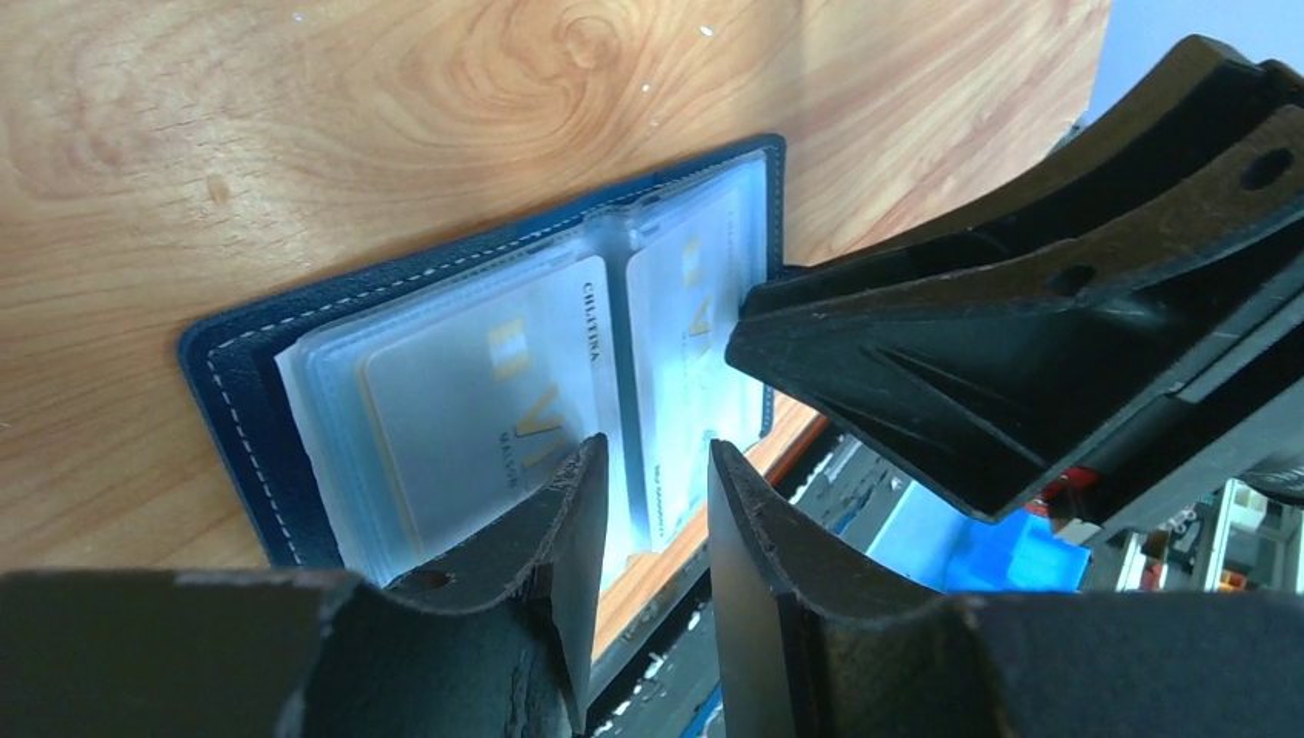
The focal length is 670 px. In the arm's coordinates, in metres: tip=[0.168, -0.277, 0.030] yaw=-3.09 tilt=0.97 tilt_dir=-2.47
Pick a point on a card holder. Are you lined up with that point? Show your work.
Card holder: pixel (232, 345)
Going straight down, the gripper lands at: (579, 420)
Offset right in the image ≈ -0.071 m
Offset up in the image ≈ 0.041 m
Image right, in the arm's axes = (cos(yaw), sin(yaw)) = (cos(-3.09), sin(-3.09)) = (-0.999, -0.052)
Image up, in the arm's axes = (-sin(yaw), cos(yaw)) = (0.052, -0.999)
Move = offset right × image right + offset up × image up = -0.071 × (-0.999, -0.052) + 0.041 × (0.052, -0.999) = (0.073, -0.037) m
New position = tip + move = (0.168, -0.277) + (0.073, -0.037) = (0.241, -0.314) m
Length of the move = √(0.073² + (-0.037)²) = 0.082 m
Lined up (within 0.02 m)? 0.082 ≥ 0.02, so no
